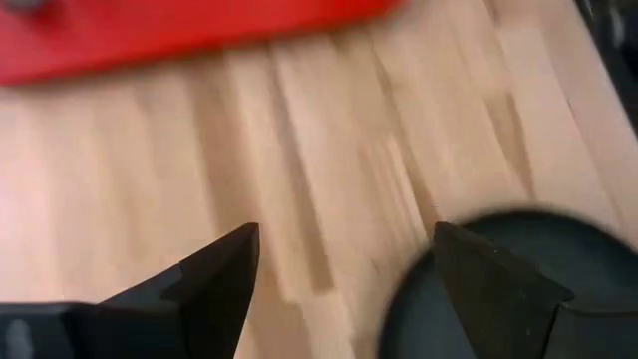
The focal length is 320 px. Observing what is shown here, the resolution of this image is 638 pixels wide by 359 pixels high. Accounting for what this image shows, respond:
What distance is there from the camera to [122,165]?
0.290 m

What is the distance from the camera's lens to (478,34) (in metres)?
0.329

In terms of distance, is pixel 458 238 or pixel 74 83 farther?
pixel 74 83

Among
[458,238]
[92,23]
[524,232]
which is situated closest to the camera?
[458,238]

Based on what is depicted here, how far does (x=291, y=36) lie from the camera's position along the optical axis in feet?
1.051

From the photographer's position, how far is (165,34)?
1.023 ft

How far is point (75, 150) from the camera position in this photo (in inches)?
11.43

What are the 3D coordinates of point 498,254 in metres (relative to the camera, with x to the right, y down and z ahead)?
(0.045, 0.018, 0.080)

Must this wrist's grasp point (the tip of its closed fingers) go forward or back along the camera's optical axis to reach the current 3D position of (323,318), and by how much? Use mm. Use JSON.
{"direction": "forward", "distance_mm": 164}

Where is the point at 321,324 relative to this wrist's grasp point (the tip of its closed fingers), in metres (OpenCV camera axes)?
(-0.010, 0.102, 0.164)

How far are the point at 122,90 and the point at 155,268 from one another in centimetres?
17.0

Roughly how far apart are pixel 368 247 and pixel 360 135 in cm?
10.4

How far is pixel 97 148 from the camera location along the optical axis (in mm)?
292

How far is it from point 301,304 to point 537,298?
9.27 inches

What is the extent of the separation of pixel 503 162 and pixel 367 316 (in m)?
0.193

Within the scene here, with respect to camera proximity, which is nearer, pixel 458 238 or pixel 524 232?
pixel 458 238

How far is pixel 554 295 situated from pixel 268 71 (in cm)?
29.8

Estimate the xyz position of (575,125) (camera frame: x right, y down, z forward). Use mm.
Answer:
(252, -56, 316)

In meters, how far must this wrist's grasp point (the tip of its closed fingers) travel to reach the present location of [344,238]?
0.180

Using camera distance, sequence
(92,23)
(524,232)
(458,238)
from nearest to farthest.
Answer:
(458,238), (524,232), (92,23)

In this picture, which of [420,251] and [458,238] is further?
[420,251]

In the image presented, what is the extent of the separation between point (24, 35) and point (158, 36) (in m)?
0.124

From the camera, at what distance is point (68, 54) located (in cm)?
30.3

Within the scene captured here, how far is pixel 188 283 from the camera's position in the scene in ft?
0.209

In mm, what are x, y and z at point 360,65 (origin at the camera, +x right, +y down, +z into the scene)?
(39, -115, 318)

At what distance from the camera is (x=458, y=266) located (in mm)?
91

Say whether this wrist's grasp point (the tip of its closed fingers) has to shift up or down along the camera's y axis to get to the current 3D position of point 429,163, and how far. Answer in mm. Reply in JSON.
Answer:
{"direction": "up", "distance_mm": 37}
